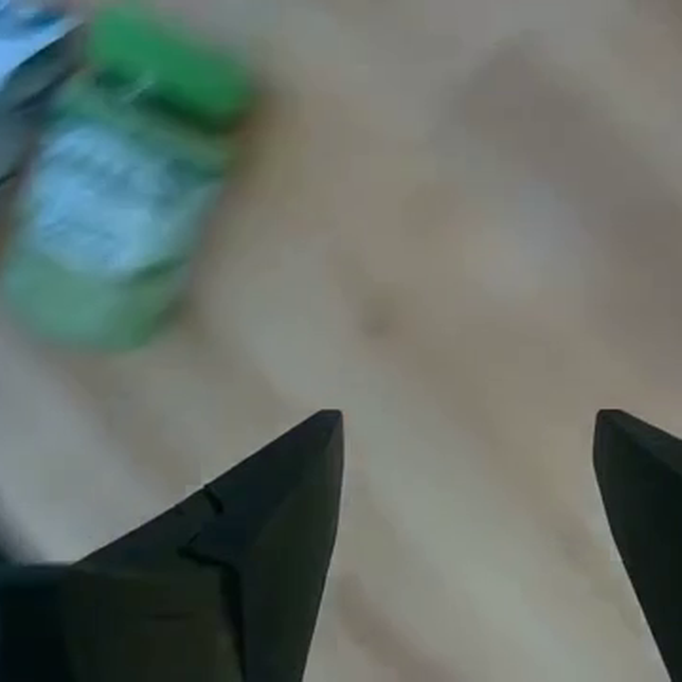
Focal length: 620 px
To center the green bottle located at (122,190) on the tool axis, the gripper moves 10 cm to the left and 4 cm up.
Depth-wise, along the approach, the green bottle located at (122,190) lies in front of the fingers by 8 cm.
